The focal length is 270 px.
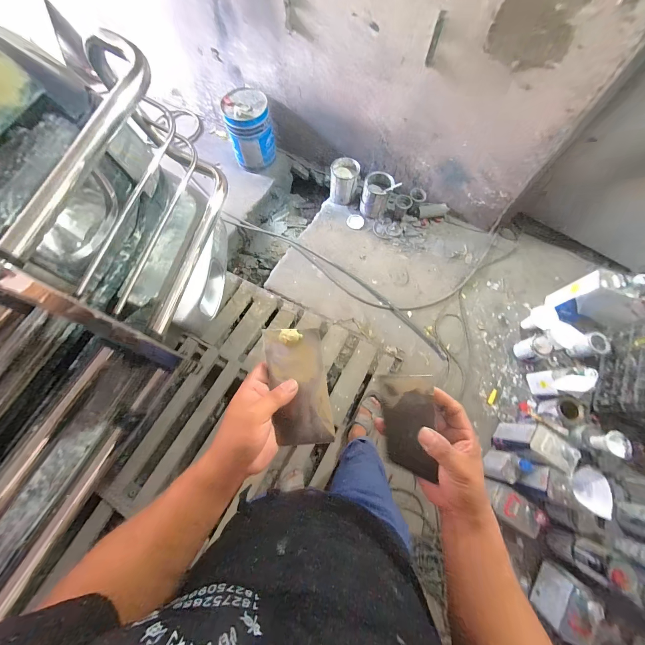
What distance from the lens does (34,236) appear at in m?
0.424

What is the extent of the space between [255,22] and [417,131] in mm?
939

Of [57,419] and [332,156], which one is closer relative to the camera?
[57,419]

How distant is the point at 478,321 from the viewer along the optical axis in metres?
1.443

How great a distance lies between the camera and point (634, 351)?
1222 millimetres

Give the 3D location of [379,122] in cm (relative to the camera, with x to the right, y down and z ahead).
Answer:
(29.8, -104.7, 143.0)

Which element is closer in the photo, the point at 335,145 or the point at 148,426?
the point at 148,426

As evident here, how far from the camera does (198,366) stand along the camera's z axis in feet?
4.441

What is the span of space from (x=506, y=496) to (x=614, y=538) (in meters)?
0.429

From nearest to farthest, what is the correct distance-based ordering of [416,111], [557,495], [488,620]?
[488,620] < [557,495] < [416,111]

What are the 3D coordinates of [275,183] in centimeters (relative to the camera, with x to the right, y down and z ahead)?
(-31.0, -92.8, 182.1)

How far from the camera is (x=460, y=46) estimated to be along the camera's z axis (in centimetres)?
105.9

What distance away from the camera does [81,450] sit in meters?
0.630

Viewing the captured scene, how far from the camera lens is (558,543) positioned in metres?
1.058

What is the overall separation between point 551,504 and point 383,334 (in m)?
0.926

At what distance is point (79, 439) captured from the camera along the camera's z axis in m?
0.632

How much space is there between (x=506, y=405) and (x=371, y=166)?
1498mm

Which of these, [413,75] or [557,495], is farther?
[413,75]

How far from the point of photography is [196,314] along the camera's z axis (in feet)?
2.390

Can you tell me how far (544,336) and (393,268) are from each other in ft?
2.562

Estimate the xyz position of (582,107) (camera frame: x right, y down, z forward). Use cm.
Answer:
(92.2, -76.4, 97.0)

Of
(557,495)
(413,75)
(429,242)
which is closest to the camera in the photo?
(557,495)

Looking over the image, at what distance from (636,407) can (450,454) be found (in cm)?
149.9
